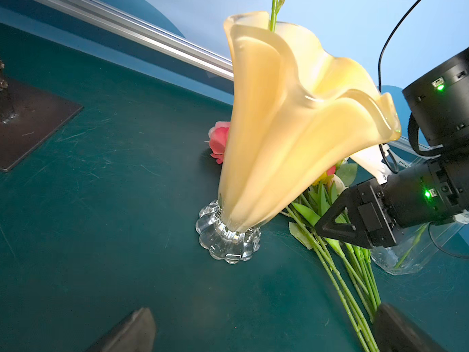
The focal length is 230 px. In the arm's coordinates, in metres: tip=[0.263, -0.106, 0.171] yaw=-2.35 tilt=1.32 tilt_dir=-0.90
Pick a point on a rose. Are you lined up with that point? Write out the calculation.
Rose: pixel (218, 133)
Where the gripper would land if it went straight down: below the picture
Offset right in the picture ≈ -0.026 m
Offset up in the picture ≈ 0.258 m
Picture right, in the arm's axes = (cos(yaw), sin(yaw)) = (cos(-2.35), sin(-2.35)) = (-0.703, -0.711)
Picture up, in the arm's axes = (-sin(yaw), cos(yaw)) = (0.711, -0.703)
Move = offset right × picture right + offset up × picture up = -0.026 × (-0.703, -0.711) + 0.258 × (0.711, -0.703) = (0.202, -0.163) m
New position = tip + move = (0.263, -0.106) + (0.202, -0.163) = (0.465, -0.269) m
Distance to move = √(0.202² + (-0.163)²) = 0.260 m
Lined up (within 0.02 m)? 0.260 ≥ 0.02, so no
